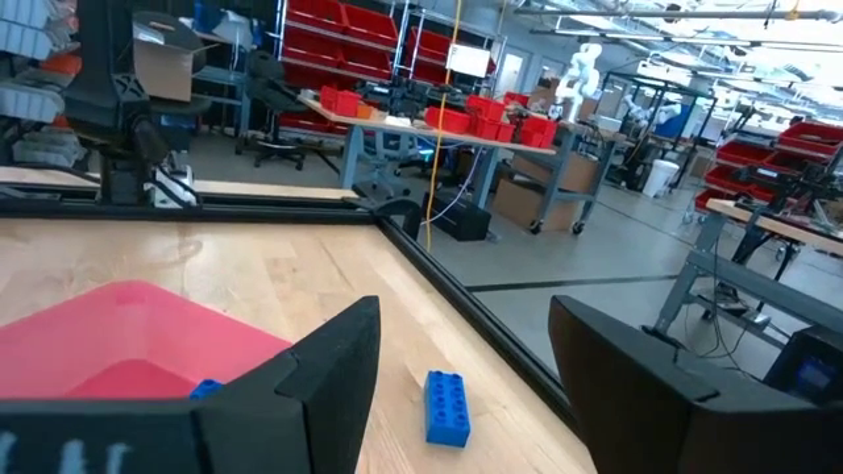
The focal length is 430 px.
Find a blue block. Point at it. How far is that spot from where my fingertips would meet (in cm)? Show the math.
Where the fingertips would meet: pixel (465, 312), depth ≈ 10.9 cm
Blue block: pixel (445, 403), depth ≈ 35.0 cm
Forward = object depth − fingertip depth = 35.0 − 10.9 = 24.1 cm
Right of the fingertips ≈ 0.8 cm
Down from the fingertips ≈ 11.6 cm
Straight-line distance = √(forward² + right² + down²) = √(24.1² + 0.8² + 11.6²) = 26.8 cm
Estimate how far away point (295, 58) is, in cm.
383.7
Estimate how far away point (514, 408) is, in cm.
39.0
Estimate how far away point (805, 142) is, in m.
3.106
